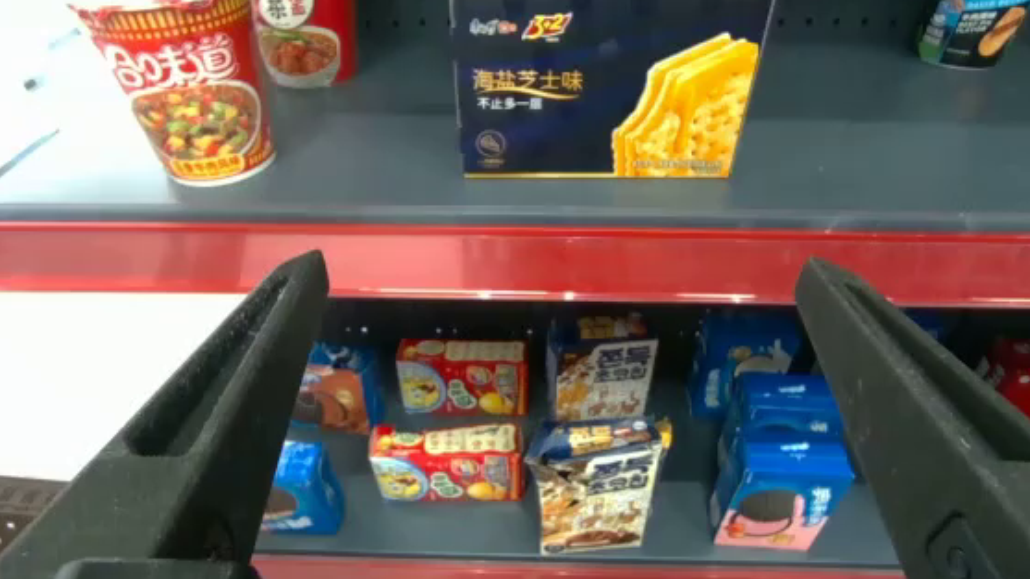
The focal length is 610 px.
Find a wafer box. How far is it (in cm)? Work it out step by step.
Location: (607, 61)
Endpoints: (455, 74), (754, 76)
Apparent size = √((754 - 455)² + (76 - 74)²) = 299 px
Real size ≈ 16.0 cm
Depth = focal length × real size / apparent size = 610 × 16.0 / 299 = 32.6 cm
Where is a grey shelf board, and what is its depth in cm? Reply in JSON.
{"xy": [894, 143], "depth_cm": 40.5}
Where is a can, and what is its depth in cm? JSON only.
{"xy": [171, 36], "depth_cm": 29.8}
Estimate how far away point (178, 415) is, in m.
0.088
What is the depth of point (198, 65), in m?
0.313
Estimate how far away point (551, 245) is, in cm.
33.4
